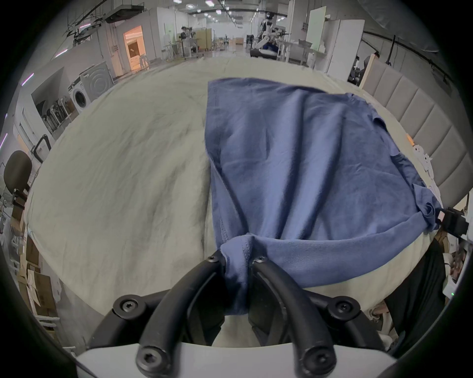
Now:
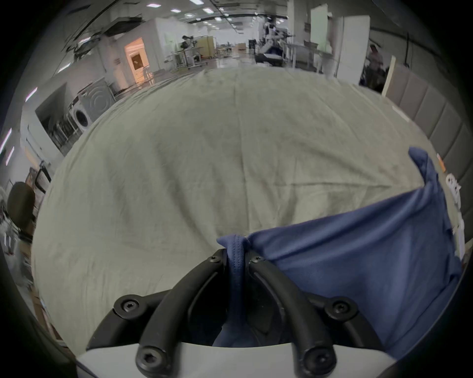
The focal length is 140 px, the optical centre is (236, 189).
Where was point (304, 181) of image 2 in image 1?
[256, 96]
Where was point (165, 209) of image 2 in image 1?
[187, 101]
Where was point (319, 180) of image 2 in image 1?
[264, 96]
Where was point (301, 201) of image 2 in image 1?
[253, 99]
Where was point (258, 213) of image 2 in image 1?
[231, 100]
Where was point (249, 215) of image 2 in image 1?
[227, 100]
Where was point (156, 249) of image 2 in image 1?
[181, 110]
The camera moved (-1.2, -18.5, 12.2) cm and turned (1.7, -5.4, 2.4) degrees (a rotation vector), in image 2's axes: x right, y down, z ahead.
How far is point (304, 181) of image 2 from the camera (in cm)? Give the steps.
Match in image 1: (256, 96)
Lens distortion: too large to triangulate
Estimated depth: about 13.4 cm
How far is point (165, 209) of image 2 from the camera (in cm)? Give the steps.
Match in image 1: (187, 101)
Lens distortion: too large to triangulate
Estimated depth: about 12.7 cm
